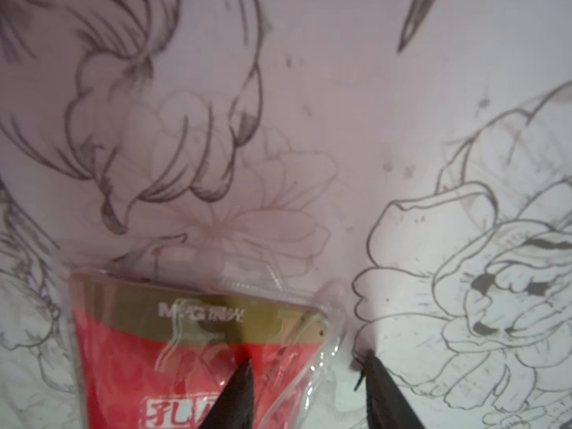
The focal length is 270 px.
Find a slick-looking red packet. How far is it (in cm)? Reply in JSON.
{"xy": [165, 342], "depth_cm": 8.2}
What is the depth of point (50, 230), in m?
0.073
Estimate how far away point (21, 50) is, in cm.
5.5
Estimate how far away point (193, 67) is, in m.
0.056
